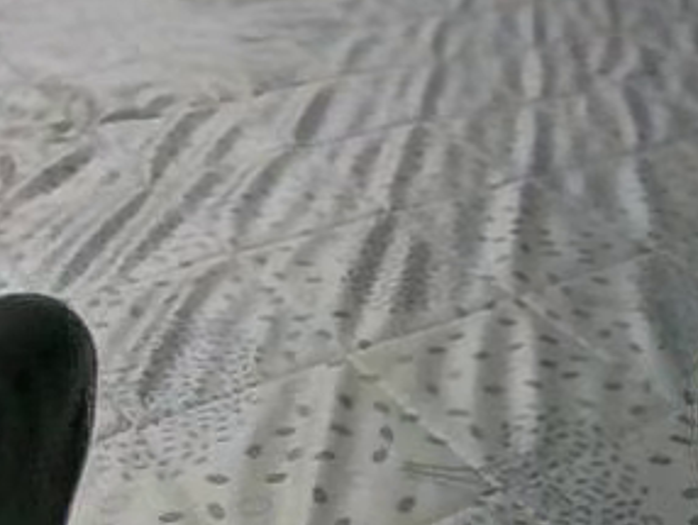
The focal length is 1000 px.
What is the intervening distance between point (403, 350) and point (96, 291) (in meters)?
0.15

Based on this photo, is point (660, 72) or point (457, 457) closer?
point (457, 457)

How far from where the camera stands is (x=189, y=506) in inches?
13.55

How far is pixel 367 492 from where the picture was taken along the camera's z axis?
13.89 inches

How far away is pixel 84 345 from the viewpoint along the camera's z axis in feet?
0.33

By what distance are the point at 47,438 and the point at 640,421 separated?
0.34 m

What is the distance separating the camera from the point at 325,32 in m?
0.80

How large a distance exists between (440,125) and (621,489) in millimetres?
339

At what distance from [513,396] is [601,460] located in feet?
0.15

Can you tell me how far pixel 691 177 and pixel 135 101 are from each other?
0.36 m

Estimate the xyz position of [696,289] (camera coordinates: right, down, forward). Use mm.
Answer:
(171, 14, 486)

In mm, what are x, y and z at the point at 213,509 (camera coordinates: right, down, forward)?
(-48, 87, 343)

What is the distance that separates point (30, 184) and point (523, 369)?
303mm

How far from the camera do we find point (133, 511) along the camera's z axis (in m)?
0.34

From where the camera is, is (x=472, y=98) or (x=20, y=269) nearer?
(x=20, y=269)

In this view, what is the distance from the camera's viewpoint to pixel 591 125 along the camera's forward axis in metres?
0.66

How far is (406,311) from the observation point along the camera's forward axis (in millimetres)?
457

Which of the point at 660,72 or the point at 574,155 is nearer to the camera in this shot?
the point at 574,155

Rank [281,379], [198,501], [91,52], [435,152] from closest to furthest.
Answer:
[198,501] → [281,379] → [435,152] → [91,52]

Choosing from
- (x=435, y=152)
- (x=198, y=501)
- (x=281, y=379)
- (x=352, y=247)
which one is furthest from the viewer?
(x=435, y=152)

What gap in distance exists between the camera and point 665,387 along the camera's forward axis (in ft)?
1.36

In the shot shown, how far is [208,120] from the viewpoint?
2.113 ft

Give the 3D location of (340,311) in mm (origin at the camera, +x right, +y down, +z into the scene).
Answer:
(-4, 23, 454)
